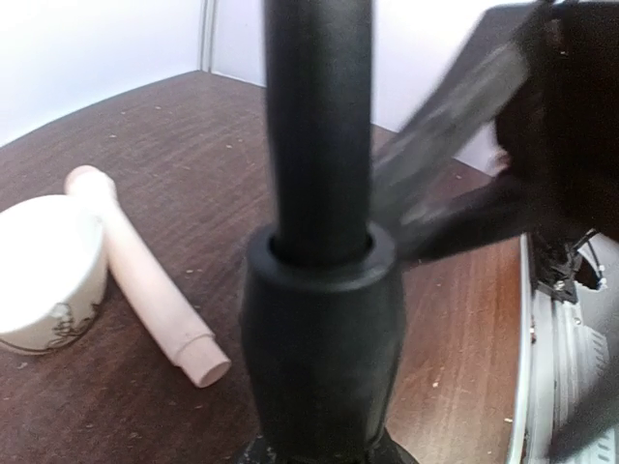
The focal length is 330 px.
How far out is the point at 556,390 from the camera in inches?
8.31

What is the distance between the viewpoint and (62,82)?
393mm

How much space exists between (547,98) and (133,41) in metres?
0.685

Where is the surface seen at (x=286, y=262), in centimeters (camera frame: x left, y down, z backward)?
(0.4, 0.3, -4.3)

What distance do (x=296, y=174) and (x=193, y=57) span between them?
792 mm

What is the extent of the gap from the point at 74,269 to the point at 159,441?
0.140 meters

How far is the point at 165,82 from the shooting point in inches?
21.82

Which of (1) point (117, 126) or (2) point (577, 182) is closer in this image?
(2) point (577, 182)

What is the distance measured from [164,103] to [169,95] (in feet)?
0.156

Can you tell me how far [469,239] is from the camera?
0.077m

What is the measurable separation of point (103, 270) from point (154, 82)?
542mm

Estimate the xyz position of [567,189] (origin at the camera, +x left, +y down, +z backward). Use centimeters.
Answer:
(-7.5, -1.6, -7.8)

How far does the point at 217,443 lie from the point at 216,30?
2.608ft

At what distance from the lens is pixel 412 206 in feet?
0.219

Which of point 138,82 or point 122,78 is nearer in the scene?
point 122,78

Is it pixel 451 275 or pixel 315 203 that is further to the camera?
pixel 451 275

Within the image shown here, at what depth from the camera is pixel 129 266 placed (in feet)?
0.643

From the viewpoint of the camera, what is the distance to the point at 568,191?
0.078 m

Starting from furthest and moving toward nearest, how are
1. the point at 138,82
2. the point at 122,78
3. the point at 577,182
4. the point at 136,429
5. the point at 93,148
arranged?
1. the point at 138,82
2. the point at 122,78
3. the point at 93,148
4. the point at 136,429
5. the point at 577,182

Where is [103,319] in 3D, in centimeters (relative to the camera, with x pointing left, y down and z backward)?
(15.2, 5.5, -19.4)

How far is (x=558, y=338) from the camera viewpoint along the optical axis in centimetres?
25.4

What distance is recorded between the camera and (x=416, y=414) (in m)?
0.189

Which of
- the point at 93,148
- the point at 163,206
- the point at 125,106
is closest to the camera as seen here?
the point at 163,206
